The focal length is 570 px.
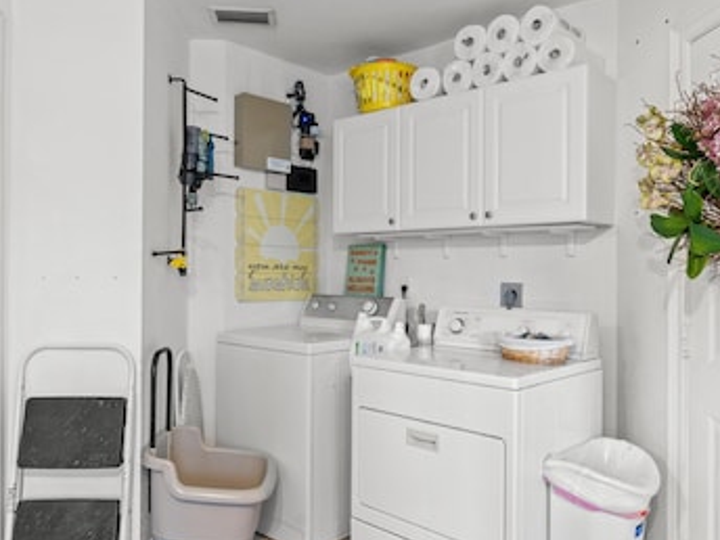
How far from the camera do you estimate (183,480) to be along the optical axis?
2548 millimetres

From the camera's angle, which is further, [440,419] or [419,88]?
[419,88]

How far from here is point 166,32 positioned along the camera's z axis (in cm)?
253

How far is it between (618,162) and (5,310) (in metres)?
2.48

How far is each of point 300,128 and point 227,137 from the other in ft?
1.57

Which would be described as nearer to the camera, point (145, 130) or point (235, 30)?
point (145, 130)

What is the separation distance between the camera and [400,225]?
280 cm

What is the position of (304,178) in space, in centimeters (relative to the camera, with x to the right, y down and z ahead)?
(-32, -53, 335)

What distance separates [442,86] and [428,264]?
3.00 feet

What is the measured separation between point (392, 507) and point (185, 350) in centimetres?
126

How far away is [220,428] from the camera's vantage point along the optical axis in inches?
112

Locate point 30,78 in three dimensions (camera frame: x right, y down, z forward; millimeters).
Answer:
(-1241, -722, 2181)

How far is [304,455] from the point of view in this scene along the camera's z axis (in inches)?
99.1

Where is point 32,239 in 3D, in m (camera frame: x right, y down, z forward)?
(-1.23, -0.11, 2.18)

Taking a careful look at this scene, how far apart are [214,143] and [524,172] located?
158 cm

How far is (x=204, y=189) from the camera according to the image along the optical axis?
2937 millimetres

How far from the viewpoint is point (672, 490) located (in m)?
2.01

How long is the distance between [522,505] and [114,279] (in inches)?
66.2

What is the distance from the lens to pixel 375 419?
7.35 feet

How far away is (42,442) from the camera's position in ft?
6.93

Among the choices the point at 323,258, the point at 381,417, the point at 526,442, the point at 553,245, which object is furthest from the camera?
the point at 323,258

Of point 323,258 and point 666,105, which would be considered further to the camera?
point 323,258

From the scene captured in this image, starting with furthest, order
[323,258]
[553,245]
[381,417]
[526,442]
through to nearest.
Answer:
[323,258] > [553,245] > [381,417] > [526,442]
